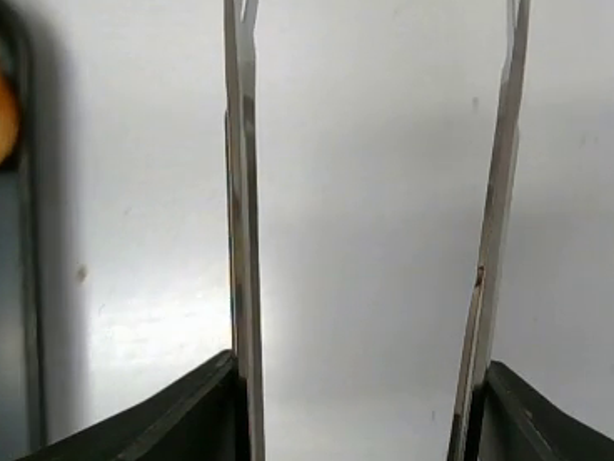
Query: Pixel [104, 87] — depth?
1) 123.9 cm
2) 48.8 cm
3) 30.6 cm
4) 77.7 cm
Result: 3) 30.6 cm
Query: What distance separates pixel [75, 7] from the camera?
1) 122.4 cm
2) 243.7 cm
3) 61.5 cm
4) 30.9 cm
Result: 4) 30.9 cm
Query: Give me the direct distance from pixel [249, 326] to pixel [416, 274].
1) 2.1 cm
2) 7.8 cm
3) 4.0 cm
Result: 2) 7.8 cm
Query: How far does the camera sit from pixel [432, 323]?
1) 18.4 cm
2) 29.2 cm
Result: 2) 29.2 cm
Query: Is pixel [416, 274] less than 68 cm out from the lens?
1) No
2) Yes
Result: 2) Yes
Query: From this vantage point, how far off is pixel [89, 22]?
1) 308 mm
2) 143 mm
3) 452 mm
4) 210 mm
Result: 1) 308 mm
